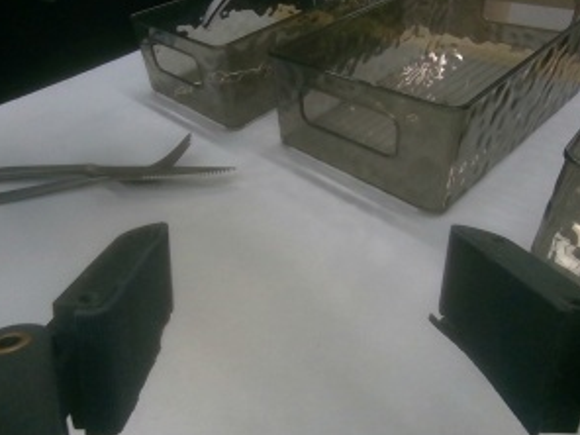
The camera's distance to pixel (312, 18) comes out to 38.6 centimetres.
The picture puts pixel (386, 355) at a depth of 20.9 centimetres.
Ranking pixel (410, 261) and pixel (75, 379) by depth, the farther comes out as pixel (410, 261).
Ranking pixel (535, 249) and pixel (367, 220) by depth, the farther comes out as pixel (367, 220).
